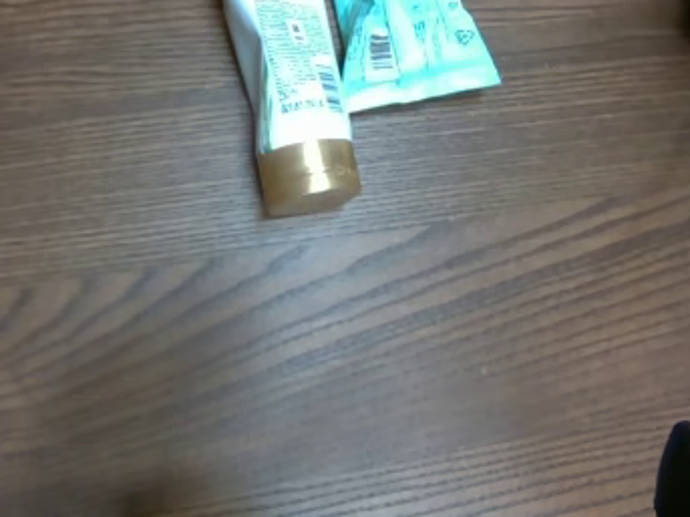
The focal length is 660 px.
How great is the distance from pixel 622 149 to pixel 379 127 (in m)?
0.143

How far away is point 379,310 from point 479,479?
105mm

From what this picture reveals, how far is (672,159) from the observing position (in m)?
0.387

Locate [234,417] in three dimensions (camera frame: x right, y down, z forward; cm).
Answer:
(-5.8, 8.2, 33.9)

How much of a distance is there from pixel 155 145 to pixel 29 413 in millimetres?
150

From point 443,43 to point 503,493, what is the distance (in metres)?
0.242

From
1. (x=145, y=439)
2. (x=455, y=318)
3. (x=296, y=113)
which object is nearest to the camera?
(x=296, y=113)

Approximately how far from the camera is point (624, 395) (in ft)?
1.231

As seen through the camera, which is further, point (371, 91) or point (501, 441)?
point (501, 441)

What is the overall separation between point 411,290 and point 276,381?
0.086 m

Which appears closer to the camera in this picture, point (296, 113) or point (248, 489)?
point (296, 113)

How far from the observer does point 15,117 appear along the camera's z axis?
326mm

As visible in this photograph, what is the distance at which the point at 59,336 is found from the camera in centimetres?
32.5

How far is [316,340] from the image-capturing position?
1.141 ft

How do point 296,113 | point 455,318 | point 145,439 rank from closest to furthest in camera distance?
point 296,113
point 145,439
point 455,318

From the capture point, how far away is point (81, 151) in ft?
1.085

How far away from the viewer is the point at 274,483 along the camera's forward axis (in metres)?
0.341

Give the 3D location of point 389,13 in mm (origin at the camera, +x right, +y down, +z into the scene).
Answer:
(23, -128, 336)

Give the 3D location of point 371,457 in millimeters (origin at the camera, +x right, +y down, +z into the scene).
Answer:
(13, 104, 350)

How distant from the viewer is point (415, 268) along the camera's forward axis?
35.8 cm

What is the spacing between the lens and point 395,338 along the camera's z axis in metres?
0.355

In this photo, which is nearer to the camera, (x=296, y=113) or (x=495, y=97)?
(x=296, y=113)

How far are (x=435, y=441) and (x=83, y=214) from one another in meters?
0.221
